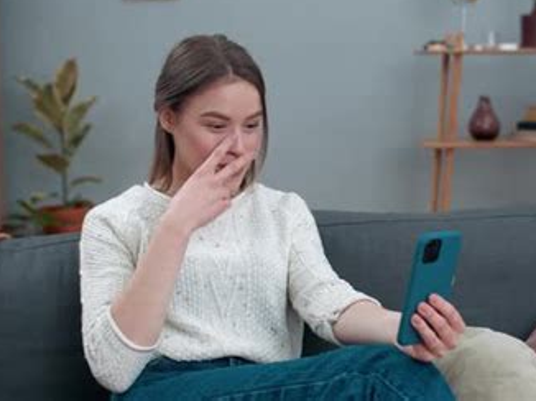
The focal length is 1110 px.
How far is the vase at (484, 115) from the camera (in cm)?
393.4
